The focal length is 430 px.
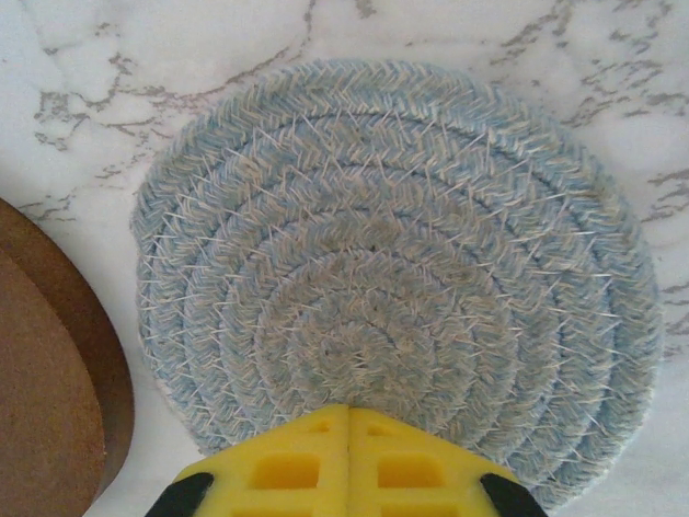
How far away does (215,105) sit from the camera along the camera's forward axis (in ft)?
0.27

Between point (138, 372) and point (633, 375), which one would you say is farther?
point (138, 372)

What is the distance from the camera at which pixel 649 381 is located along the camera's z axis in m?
0.08

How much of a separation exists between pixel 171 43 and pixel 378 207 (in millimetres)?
49

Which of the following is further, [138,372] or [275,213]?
[138,372]

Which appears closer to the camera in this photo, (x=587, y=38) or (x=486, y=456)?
(x=587, y=38)

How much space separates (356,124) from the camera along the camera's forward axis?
0.07m

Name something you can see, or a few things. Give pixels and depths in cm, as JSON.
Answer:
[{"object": "blue-grey woven coaster", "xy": [395, 283], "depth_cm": 8.2}]

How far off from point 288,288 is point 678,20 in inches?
3.09

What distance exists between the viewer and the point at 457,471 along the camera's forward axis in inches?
2.53

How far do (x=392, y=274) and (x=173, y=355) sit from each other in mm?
53

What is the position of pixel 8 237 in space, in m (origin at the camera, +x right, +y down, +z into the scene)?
(-0.072, -0.005, 0.091)

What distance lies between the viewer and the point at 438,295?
0.08 metres

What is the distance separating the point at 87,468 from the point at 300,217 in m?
0.09

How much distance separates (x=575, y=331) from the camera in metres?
0.08

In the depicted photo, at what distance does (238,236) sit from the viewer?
0.09 m

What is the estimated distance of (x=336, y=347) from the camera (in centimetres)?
8.9

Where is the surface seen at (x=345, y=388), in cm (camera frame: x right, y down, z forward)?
(0.0, 2.8, 9.1)
